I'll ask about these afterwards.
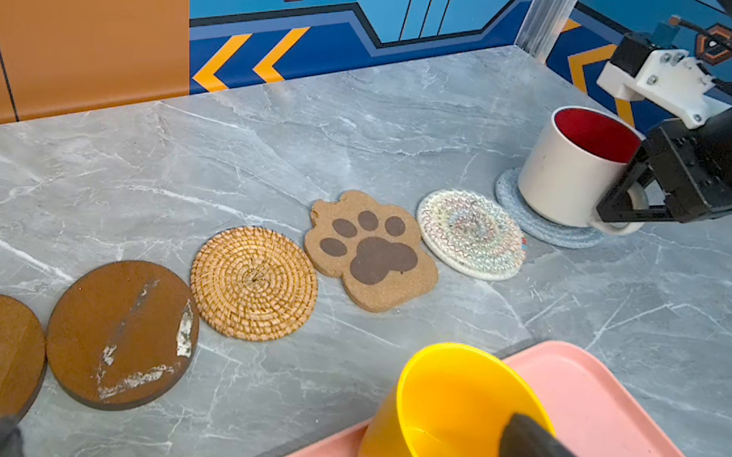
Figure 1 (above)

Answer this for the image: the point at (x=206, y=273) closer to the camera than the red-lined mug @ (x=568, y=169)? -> Yes.
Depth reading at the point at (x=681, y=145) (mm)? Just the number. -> 404
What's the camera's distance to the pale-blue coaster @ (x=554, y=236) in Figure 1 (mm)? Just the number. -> 532
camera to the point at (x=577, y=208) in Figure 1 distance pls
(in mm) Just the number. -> 505
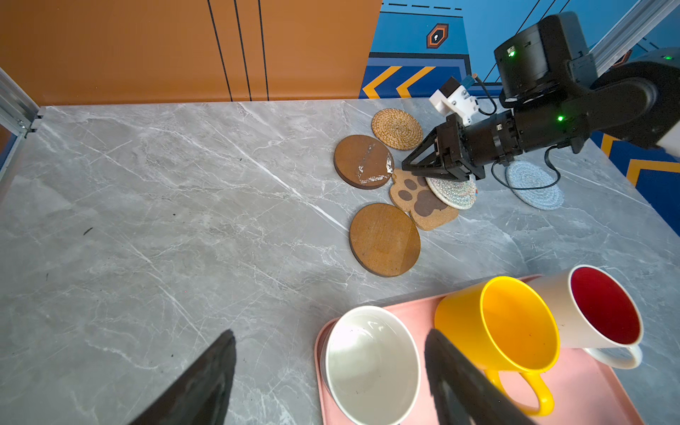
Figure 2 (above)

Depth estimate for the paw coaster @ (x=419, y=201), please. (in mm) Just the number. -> 404
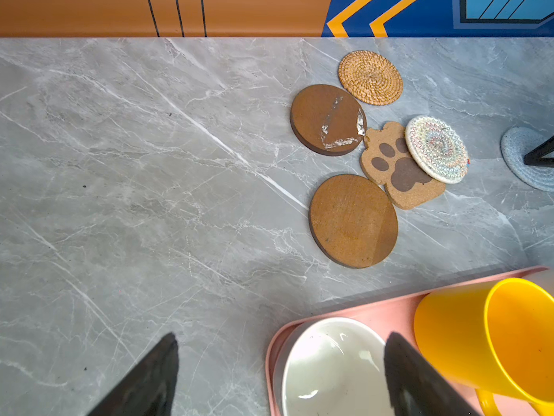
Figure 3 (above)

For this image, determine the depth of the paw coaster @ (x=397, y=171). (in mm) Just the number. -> 356
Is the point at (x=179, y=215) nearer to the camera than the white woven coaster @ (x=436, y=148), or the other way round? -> point at (x=179, y=215)
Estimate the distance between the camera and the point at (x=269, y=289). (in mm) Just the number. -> 285
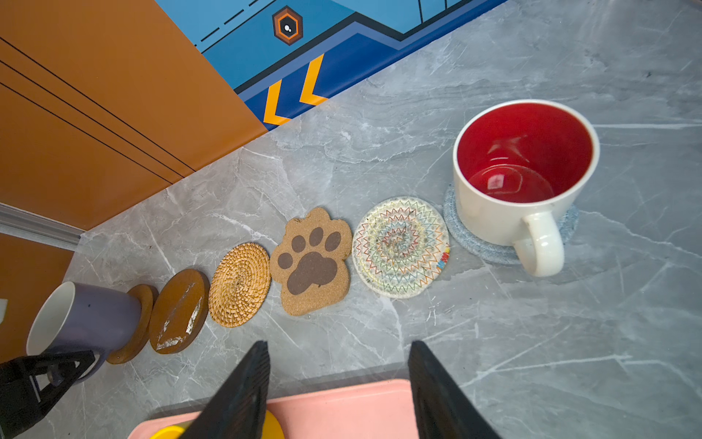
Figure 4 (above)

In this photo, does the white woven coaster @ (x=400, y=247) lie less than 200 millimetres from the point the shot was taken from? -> No.
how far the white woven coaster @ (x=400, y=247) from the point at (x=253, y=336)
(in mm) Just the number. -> 204
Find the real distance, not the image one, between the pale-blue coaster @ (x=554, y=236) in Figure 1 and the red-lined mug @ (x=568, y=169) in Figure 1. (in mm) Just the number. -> 74
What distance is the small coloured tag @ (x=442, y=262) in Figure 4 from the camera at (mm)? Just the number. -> 240
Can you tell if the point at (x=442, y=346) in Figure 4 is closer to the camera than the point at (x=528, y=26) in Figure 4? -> Yes.
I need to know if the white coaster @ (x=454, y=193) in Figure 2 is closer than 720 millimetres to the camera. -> Yes.
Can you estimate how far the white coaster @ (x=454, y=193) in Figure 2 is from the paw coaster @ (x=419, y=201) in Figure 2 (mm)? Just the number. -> 67
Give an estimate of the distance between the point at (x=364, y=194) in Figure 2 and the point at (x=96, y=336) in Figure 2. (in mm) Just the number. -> 378
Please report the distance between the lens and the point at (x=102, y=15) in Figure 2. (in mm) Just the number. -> 340
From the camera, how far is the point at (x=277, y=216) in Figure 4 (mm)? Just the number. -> 366
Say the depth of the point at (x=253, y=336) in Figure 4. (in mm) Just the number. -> 300
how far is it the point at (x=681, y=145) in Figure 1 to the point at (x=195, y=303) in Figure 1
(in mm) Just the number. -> 375
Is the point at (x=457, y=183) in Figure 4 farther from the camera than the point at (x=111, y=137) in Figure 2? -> No.
